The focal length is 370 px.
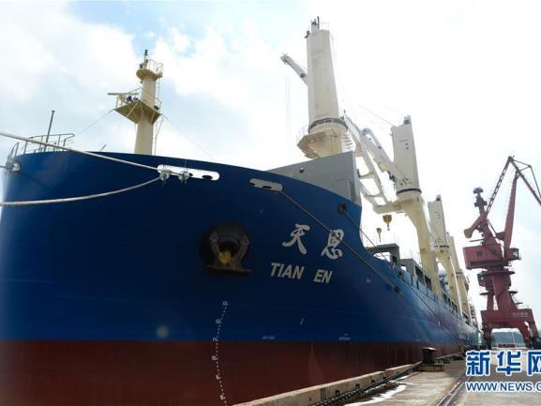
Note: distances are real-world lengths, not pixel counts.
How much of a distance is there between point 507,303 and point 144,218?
46543 millimetres

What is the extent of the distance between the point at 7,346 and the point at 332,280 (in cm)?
716

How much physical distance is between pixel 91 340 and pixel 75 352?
1.02ft

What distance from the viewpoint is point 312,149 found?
18614mm

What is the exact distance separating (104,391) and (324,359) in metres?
5.22

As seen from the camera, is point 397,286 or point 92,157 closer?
point 92,157

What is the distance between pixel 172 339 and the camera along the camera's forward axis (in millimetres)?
7260

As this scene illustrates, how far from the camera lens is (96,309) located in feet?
22.5

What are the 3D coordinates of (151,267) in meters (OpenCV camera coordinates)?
(-2.38, 1.29, 7.36)

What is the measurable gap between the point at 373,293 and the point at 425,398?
156 inches

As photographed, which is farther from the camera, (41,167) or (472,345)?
(472,345)

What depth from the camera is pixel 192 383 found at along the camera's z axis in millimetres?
7330

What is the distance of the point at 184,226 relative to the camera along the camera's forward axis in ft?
25.5

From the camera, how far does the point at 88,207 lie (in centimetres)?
721

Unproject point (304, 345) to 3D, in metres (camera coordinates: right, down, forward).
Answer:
(0.82, 3.47, 9.01)

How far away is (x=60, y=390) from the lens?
647cm

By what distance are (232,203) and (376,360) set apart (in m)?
7.27

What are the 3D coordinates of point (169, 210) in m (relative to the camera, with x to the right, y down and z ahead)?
(-2.12, 0.16, 7.70)

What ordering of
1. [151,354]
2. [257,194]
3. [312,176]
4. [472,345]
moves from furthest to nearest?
1. [472,345]
2. [312,176]
3. [257,194]
4. [151,354]

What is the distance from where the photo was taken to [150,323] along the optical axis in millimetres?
7151

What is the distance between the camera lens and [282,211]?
8.94 meters

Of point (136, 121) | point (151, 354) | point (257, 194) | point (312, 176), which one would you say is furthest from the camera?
point (136, 121)
